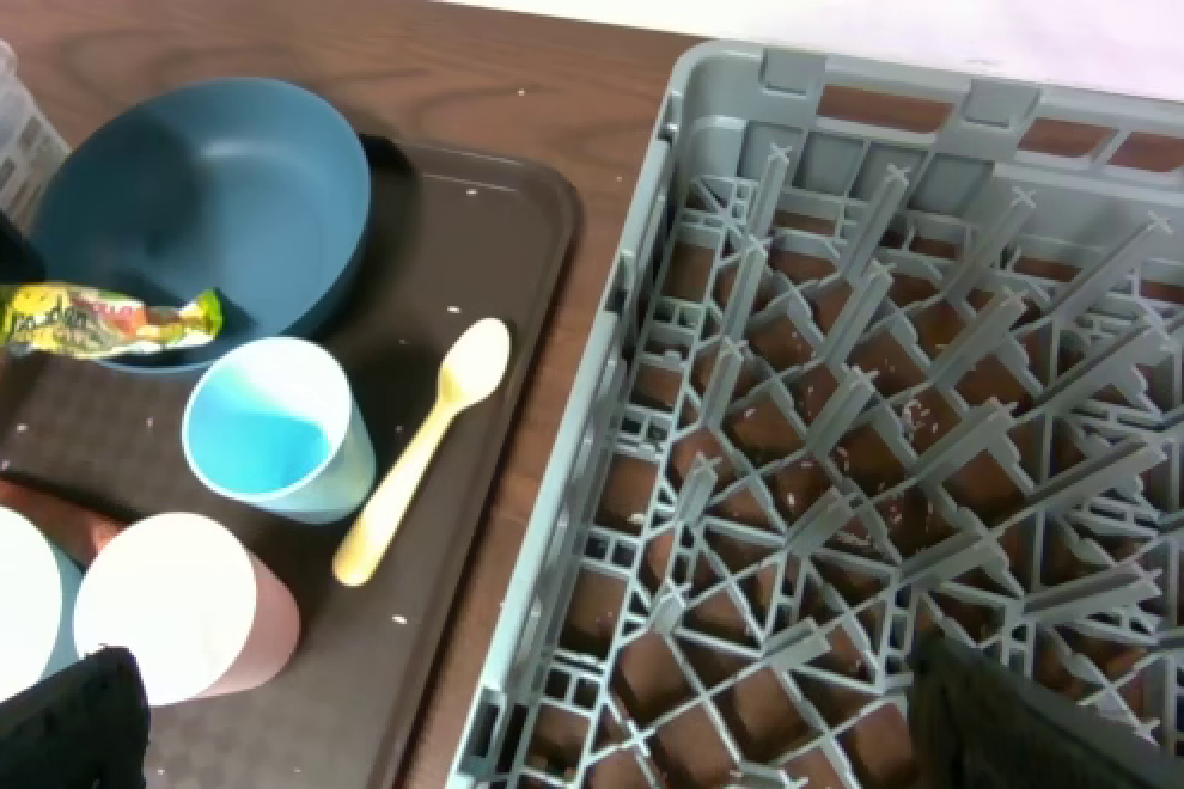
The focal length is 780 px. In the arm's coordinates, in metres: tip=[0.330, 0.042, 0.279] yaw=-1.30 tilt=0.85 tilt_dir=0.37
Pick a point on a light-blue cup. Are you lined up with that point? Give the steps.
Light-blue cup: at (276, 441)
Going straight down, the gripper lands at: (579, 756)
Error right in the image ≈ -0.146 m
Error up in the image ≈ 0.143 m
Image right, in the arm's axes = (cos(yaw), sin(yaw)) = (cos(-1.30), sin(-1.30)) = (0.267, -0.964)
Image up, in the arm's axes = (-sin(yaw), cos(yaw)) = (0.964, 0.267)
Move = error right · image right + error up · image up = -0.146 · (0.267, -0.964) + 0.143 · (0.964, 0.267) = (0.099, 0.179) m
Target = tip + move = (0.330, 0.042) + (0.099, 0.179) = (0.429, 0.221) m
Length of the move = √(0.099² + 0.179²) = 0.205 m
Lined up (within 0.02 m)? 0.205 ≥ 0.02, so no
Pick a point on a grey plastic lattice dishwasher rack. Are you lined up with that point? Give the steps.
Grey plastic lattice dishwasher rack: at (919, 426)
Going straight down, the gripper lands at: (579, 756)
Error right in the image ≈ 0.175 m
Error up in the image ≈ 0.155 m
Image right, in the arm's axes = (cos(yaw), sin(yaw)) = (cos(-1.30), sin(-1.30)) = (0.267, -0.964)
Image up, in the arm's axes = (-sin(yaw), cos(yaw)) = (0.964, 0.267)
Move = error right · image right + error up · image up = 0.175 · (0.267, -0.964) + 0.155 · (0.964, 0.267) = (0.196, -0.127) m
Target = tip + move = (0.330, 0.042) + (0.196, -0.127) = (0.526, -0.085) m
Length of the move = √(0.196² + (-0.127)²) = 0.234 m
Lined up (within 0.02 m)? 0.234 ≥ 0.02, so no
